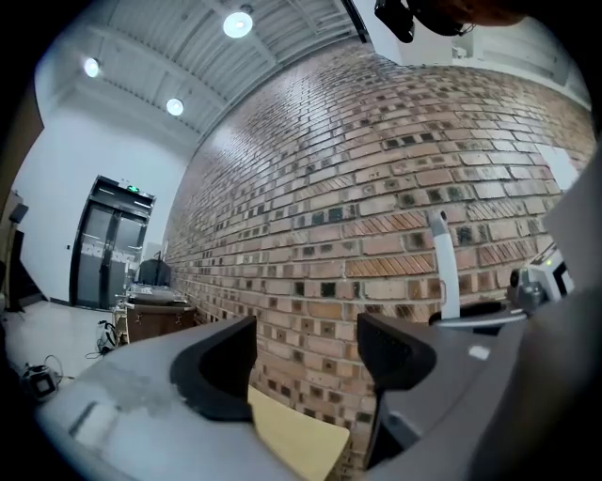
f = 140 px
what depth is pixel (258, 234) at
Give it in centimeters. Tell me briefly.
The camera is 63.5 centimetres from pixel (258, 234).
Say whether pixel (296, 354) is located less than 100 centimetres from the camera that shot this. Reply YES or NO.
YES
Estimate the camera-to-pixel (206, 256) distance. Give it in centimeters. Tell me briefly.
Somewhere near 91.0 centimetres.
